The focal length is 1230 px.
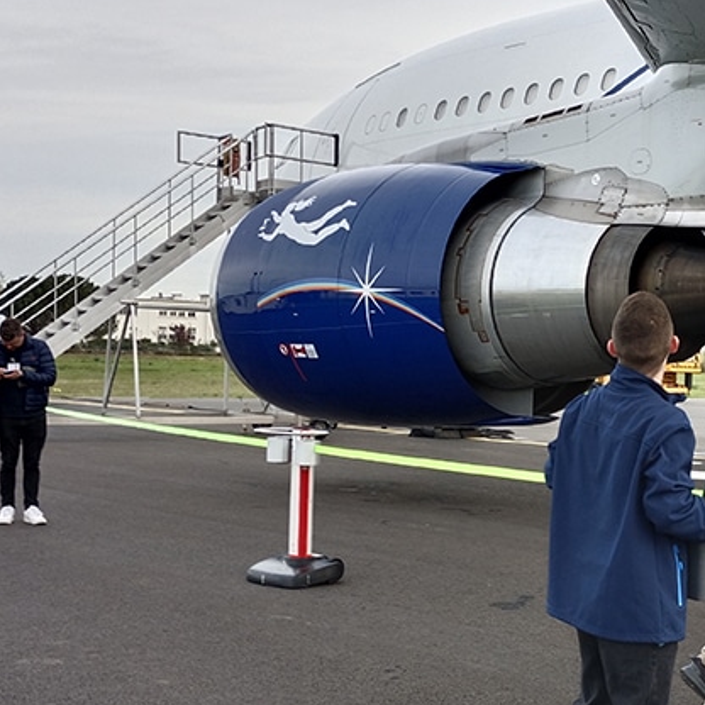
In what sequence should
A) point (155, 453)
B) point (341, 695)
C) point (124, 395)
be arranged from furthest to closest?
point (124, 395) → point (155, 453) → point (341, 695)

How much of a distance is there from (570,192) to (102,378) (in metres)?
34.5

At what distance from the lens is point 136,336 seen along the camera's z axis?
19.5 m

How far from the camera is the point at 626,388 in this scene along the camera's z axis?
126 inches

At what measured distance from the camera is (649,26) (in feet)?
23.2

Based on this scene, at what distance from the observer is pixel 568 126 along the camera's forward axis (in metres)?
9.04

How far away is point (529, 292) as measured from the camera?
28.1 feet

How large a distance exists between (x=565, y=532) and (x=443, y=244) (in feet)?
18.9

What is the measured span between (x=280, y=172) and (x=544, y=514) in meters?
6.91

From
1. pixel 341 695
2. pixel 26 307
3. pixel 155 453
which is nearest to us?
pixel 341 695

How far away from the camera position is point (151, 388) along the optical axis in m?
36.0

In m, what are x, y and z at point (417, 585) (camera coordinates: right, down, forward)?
(0.37, 1.31, 6.92)

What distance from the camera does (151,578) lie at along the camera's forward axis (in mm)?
6859

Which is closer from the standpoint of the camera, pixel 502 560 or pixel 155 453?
pixel 502 560

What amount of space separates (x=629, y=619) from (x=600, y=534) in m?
0.22

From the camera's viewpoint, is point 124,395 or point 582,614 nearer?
point 582,614

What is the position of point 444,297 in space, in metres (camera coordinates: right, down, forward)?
(0.65, -0.39, 8.87)

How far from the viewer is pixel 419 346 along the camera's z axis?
29.3 feet

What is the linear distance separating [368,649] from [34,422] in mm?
4563

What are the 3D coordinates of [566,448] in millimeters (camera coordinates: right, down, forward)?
(555, 251, 3242)

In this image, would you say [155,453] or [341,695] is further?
[155,453]

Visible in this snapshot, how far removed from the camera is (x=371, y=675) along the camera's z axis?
16.5 ft

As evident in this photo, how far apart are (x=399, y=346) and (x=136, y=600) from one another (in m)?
3.37
